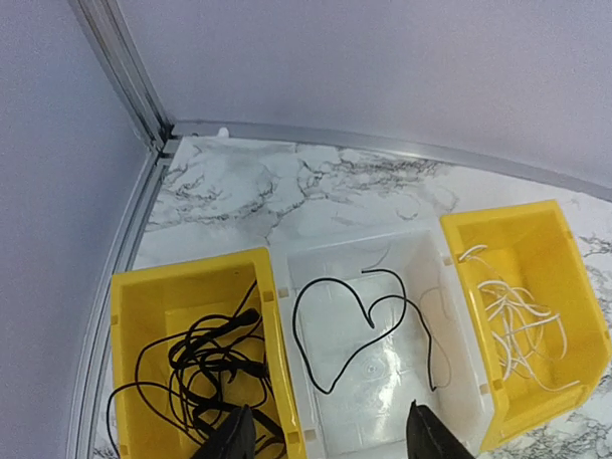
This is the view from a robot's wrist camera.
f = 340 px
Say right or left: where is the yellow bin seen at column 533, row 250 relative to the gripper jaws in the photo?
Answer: right
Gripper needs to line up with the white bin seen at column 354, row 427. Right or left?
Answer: right
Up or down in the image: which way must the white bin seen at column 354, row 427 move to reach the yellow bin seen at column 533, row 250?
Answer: up
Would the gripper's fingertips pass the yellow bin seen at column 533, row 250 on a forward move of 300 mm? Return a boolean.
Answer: True
